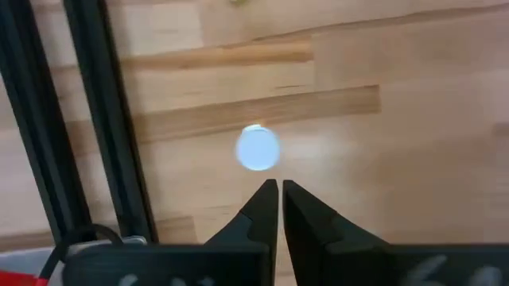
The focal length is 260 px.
To get the tool pointing straight at the black frame rail at (95, 119), which way do I go and by how much? (in cm)

Left: 12.8 cm, then up: 0.9 cm.

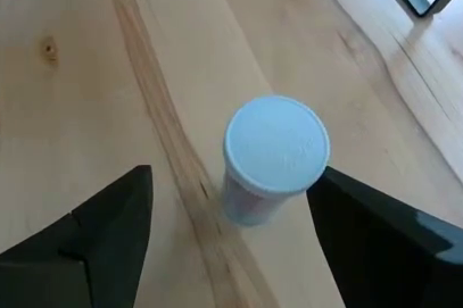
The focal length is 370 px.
To get the tool pointing straight at the white-capped pink bottle at (274, 156), which way do I go and by how much? (in cm)

Right: 0.7 cm, then up: 1.6 cm.

